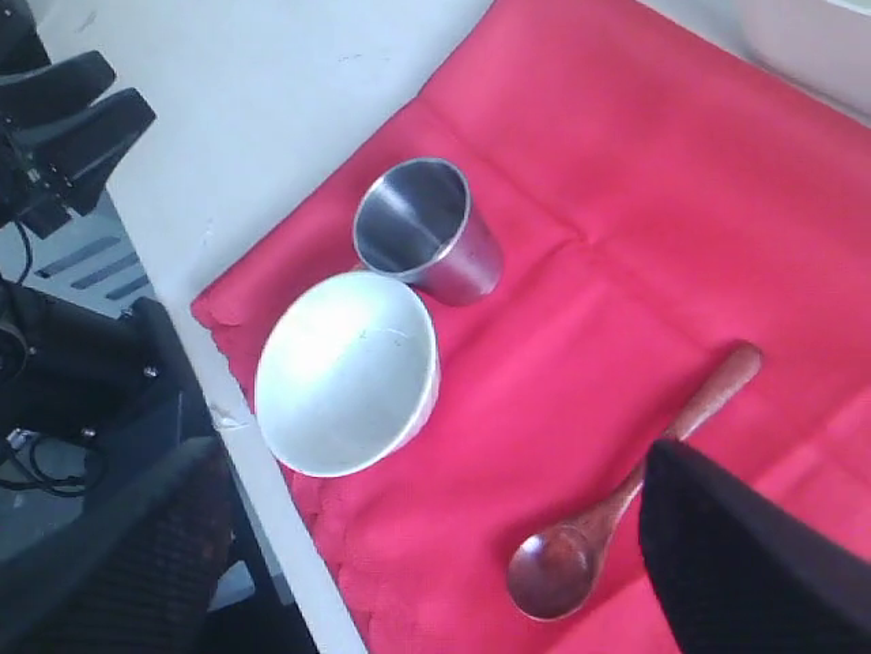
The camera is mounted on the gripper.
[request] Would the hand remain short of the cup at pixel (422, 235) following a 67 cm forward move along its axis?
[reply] No.
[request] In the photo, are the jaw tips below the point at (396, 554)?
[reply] No.
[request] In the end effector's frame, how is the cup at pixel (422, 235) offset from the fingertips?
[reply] 0.5 cm left, 4.3 cm down and 33.8 cm forward.
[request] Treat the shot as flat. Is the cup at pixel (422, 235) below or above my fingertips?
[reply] Above.
